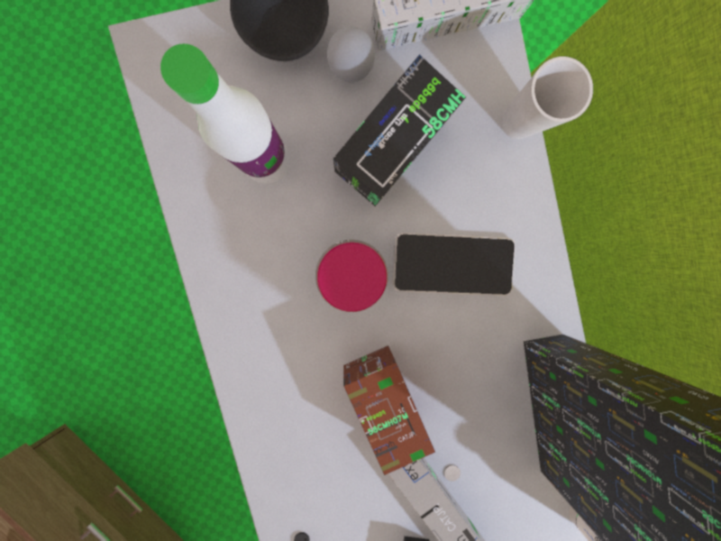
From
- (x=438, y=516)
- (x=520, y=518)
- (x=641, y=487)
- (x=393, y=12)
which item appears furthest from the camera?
(x=520, y=518)

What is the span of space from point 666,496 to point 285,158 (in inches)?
18.79

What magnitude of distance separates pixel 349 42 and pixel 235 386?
0.440 m

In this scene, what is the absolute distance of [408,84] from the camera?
38.2cm

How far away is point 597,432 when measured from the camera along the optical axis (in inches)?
13.97

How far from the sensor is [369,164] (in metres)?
0.386

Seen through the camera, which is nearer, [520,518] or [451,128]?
[451,128]

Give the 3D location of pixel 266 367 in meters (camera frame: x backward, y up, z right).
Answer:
(-0.468, -0.128, -0.125)

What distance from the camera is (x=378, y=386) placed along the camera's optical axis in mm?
403

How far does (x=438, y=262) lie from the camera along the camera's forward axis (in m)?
0.461

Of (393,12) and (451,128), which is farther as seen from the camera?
(451,128)

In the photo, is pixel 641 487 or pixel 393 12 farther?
pixel 393 12

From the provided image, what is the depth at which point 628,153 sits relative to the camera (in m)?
0.739

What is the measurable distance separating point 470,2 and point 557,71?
0.423ft

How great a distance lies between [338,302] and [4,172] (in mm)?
1263

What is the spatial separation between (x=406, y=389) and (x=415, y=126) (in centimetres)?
29.4

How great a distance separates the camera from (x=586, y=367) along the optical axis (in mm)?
372

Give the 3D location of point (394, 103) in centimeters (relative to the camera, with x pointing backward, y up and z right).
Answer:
(-38.3, 18.1, 3.7)

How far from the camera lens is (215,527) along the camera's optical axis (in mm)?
1142

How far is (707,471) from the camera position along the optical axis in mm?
242

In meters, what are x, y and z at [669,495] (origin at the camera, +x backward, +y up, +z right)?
(-0.278, -0.177, 0.243)

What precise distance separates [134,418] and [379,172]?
46.15 inches

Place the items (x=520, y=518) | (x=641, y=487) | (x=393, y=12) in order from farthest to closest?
(x=520, y=518)
(x=393, y=12)
(x=641, y=487)
